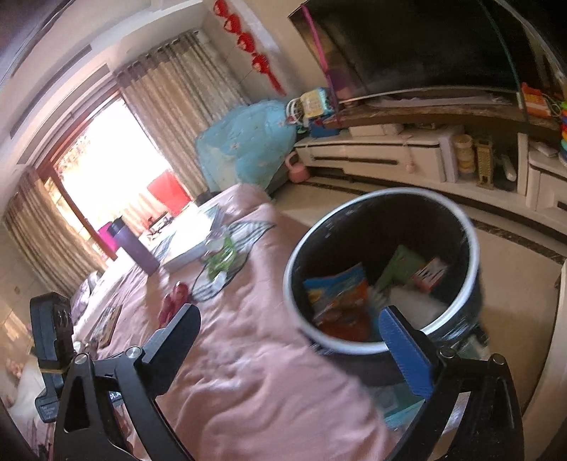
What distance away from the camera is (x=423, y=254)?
9.94 inches

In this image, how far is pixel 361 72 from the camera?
2.880 feet

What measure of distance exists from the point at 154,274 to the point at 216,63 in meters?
2.570

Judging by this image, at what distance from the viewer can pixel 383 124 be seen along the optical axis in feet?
2.865

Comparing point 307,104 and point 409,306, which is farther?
point 307,104

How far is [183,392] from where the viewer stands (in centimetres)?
20.1

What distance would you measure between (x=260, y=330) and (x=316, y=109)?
1450 millimetres

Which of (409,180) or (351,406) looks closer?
(351,406)

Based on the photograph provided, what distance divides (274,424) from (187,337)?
0.403ft

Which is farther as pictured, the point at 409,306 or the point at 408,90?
the point at 408,90

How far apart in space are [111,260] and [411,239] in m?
3.164

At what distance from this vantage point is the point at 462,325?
0.368 ft

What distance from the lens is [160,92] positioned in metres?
1.661

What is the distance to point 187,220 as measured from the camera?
691 millimetres

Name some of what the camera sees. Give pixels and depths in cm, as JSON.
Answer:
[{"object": "bin", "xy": [292, 262], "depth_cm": 25.1}, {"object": "green carton", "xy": [400, 266], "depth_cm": 26.9}, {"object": "TV cabinet", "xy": [390, 160], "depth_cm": 94.5}]

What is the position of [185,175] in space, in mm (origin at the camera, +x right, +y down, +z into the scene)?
(-1155, -766, 2193)

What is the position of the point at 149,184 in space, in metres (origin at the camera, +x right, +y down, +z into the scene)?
(-2.314, -0.987, 3.030)

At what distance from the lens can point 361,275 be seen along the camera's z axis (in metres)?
0.229
